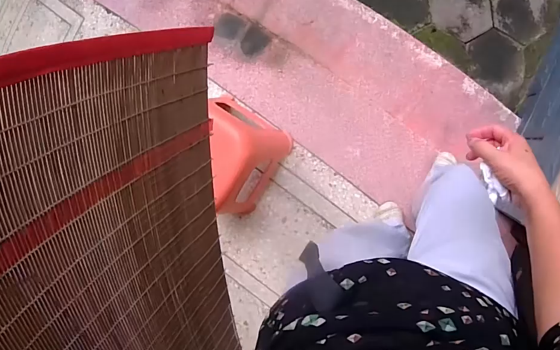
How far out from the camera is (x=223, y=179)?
0.90 m

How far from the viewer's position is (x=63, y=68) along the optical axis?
14.08 inches

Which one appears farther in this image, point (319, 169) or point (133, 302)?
point (319, 169)

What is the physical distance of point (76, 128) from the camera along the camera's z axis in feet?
1.30

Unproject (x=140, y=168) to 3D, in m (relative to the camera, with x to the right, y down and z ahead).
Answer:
(-0.210, -0.013, 0.530)

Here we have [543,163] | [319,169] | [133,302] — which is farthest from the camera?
[319,169]

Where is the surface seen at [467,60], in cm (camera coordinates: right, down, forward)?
(71.9, -46.7, 127.4)

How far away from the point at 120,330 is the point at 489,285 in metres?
0.53

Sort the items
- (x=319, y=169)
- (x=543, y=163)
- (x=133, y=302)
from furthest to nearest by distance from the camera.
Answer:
(x=319, y=169)
(x=543, y=163)
(x=133, y=302)

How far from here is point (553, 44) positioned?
1072 mm

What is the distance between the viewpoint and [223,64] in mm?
1243

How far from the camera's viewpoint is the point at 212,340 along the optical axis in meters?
0.79

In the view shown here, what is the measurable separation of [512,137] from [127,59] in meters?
0.50

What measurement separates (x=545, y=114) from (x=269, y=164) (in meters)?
0.89

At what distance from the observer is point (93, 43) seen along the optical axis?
0.39 m

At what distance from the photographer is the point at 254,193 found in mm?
1158

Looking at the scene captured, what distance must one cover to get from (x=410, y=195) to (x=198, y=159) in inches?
28.03

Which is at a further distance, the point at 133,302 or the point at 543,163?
the point at 543,163

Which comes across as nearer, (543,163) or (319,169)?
(543,163)

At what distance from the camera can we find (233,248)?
127.5 cm

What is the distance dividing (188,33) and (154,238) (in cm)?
34.7

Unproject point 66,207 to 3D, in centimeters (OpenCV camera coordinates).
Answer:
(-25.8, 3.3, 39.2)

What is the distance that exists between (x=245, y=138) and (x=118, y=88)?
0.51 m
